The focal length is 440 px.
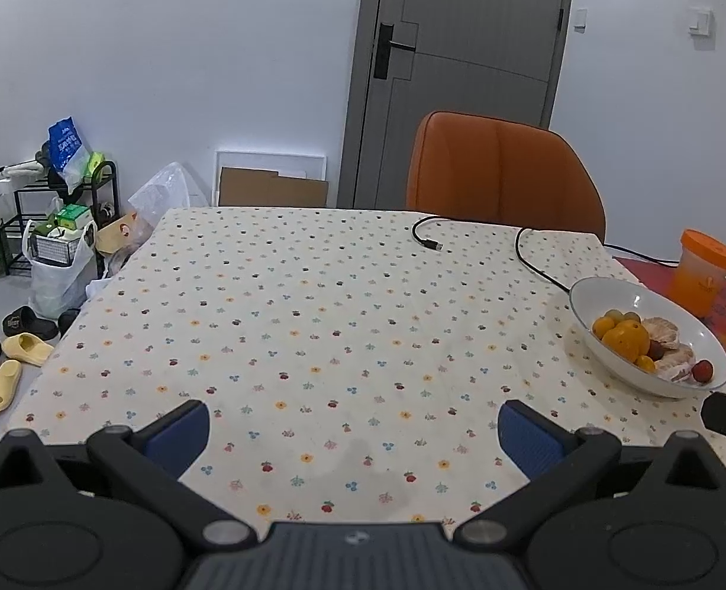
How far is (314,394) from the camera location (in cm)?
30.6

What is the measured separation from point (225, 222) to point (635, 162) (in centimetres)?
126.3

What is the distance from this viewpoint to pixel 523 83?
1.598 meters

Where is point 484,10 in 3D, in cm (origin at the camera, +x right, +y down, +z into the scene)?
(48.6, -112.6, 143.9)

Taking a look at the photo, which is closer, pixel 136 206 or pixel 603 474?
pixel 603 474

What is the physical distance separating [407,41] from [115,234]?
4.480ft

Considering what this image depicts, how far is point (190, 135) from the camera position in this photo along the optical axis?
159.6cm

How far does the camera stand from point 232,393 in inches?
11.56

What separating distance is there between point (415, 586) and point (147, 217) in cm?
171.6

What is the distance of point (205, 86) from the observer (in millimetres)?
1506

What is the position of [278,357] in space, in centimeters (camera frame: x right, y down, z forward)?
(-6.5, 4.8, 33.5)

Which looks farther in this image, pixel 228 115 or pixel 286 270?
pixel 228 115

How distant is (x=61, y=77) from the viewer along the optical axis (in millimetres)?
1369

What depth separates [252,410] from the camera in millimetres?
283

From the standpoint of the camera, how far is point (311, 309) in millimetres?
399

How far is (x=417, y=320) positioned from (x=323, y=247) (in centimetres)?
16.5

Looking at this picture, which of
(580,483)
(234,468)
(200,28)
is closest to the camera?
(580,483)

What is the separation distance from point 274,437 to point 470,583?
9.29 inches

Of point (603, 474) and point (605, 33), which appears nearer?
point (603, 474)

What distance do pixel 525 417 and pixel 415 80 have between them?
170.2 cm

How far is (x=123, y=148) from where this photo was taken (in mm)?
1576

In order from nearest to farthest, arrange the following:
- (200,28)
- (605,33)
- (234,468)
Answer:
(234,468), (605,33), (200,28)

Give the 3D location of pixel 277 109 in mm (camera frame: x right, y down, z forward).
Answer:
(-332, -723, 1593)
